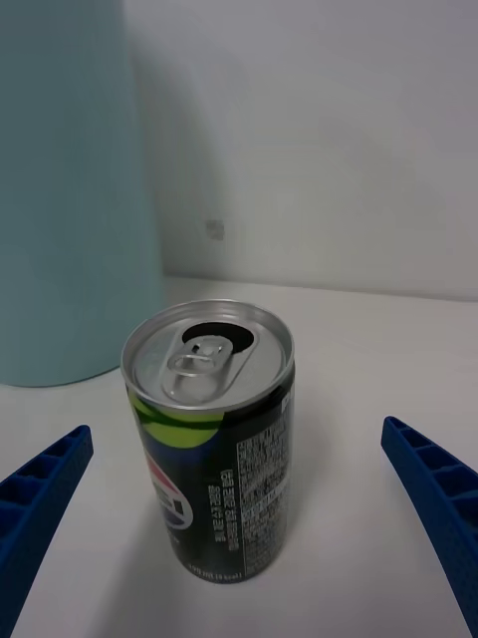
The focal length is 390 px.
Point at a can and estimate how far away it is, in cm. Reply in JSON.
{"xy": [214, 439], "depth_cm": 10.4}
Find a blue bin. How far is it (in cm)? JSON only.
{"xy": [71, 198], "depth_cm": 20.2}
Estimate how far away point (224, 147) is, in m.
0.30
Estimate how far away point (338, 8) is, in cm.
24.0
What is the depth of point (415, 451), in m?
0.12
